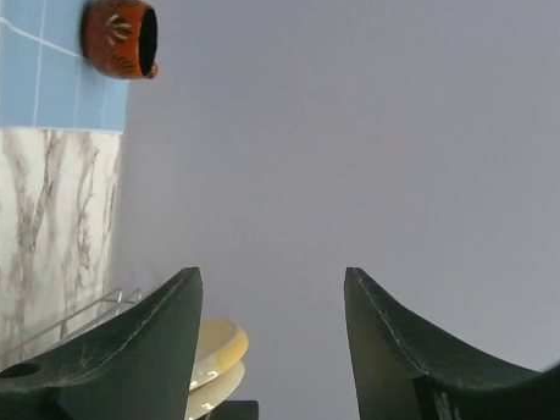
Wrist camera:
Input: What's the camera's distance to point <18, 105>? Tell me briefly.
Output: In this image, the depth of point <18, 105> is roughly 37.3 centimetres.
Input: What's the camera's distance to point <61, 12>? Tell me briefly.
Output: In this image, the depth of point <61, 12> is roughly 42.2 centimetres.
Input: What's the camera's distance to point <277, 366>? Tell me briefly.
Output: In this image, the depth of point <277, 366> is roughly 71.4 centimetres.
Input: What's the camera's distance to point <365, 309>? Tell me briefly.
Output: In this image, the depth of point <365, 309> is roughly 10.9 centimetres.
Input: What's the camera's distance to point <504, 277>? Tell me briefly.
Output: In this image, the depth of point <504, 277> is roughly 68.6 centimetres.
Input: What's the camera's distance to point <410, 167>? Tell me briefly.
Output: In this image, the depth of point <410, 167> is roughly 66.6 centimetres.
